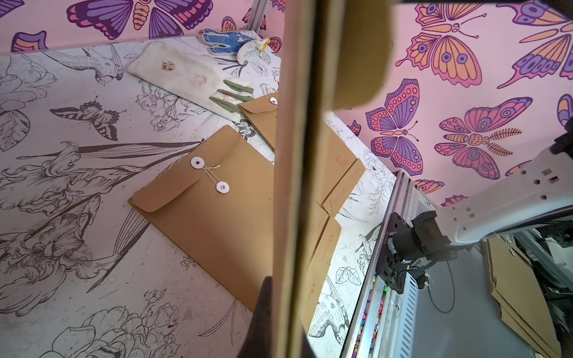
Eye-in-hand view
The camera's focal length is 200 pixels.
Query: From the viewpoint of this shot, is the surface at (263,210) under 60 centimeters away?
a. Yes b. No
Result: a. Yes
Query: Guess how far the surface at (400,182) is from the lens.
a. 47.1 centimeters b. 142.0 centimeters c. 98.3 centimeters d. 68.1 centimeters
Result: d. 68.1 centimeters
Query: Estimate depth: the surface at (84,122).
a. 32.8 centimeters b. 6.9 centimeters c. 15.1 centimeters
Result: a. 32.8 centimeters
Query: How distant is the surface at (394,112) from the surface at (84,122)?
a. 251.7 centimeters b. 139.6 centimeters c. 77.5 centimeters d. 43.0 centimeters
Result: c. 77.5 centimeters
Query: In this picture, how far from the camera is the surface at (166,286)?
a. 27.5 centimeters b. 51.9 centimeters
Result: a. 27.5 centimeters
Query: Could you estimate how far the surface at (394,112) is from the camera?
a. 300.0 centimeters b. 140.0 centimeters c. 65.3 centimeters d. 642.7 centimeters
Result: c. 65.3 centimeters
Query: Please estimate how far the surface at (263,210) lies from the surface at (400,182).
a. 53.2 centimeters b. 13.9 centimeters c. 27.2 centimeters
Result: a. 53.2 centimeters
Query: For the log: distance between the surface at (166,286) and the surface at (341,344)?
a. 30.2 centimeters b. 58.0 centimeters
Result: a. 30.2 centimeters
